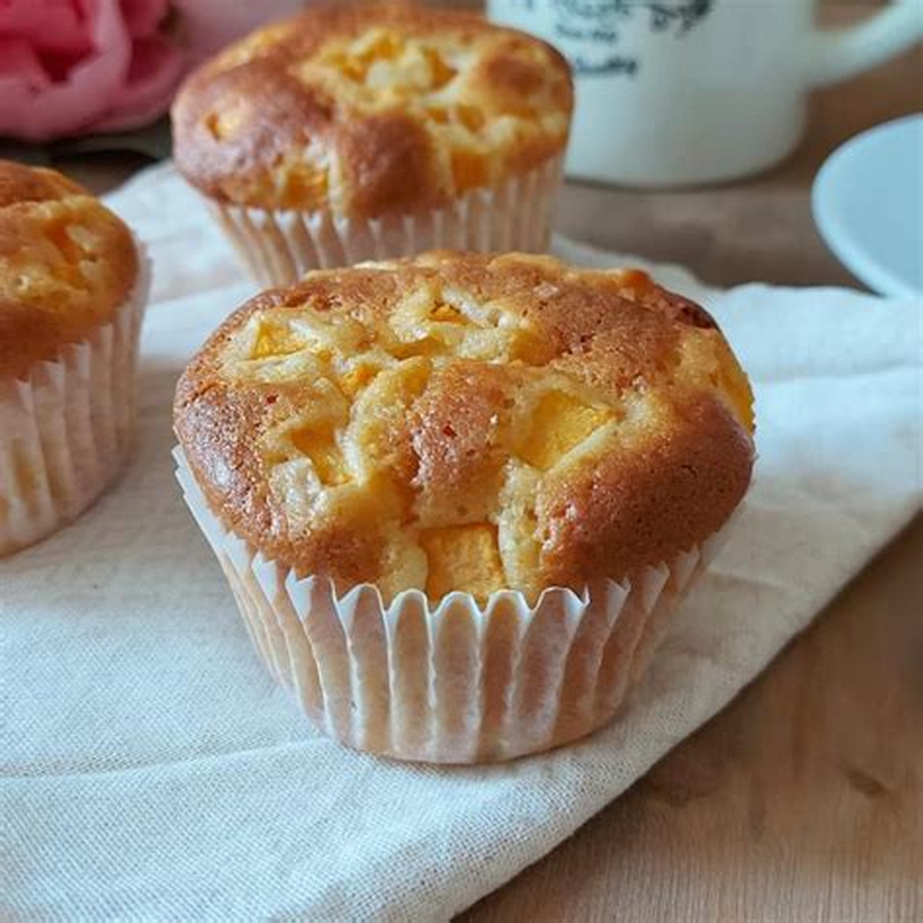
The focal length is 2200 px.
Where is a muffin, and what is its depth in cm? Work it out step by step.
Pixel: (464, 489)
Edge pixels: (203, 528), (752, 446)
Size in pixels = sqrt((752 - 203)^2 + (528 - 446)^2) = 555 px
True size ≈ 7.1 cm
Depth = focal length * true size / size in pixels = 2200 * 7.1 / 555 = 28.1 cm
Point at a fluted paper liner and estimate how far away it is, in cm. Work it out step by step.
Pixel: (450, 651)
Edge pixels: (252, 635), (645, 666)
Size in pixels = sqrt((645 - 252)^2 + (666 - 635)^2) = 394 px
True size ≈ 5.1 cm
Depth = focal length * true size / size in pixels = 2200 * 5.1 / 394 = 28.5 cm
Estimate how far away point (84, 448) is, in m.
0.337
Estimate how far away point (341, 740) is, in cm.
29.5
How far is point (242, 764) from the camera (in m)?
0.290
